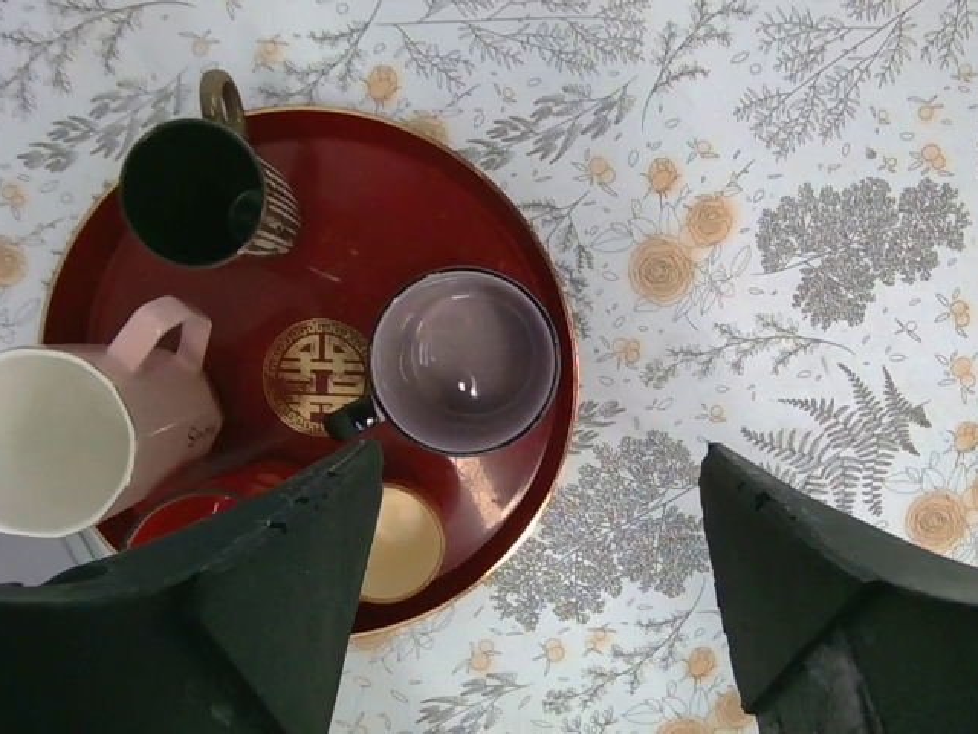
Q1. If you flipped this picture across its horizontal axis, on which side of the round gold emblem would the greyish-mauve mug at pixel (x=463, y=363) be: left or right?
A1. right

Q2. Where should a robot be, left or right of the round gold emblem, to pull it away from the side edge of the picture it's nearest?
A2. right

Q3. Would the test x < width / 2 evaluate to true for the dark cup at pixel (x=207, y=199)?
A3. yes

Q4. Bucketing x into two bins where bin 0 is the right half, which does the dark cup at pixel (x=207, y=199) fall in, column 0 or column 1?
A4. column 1

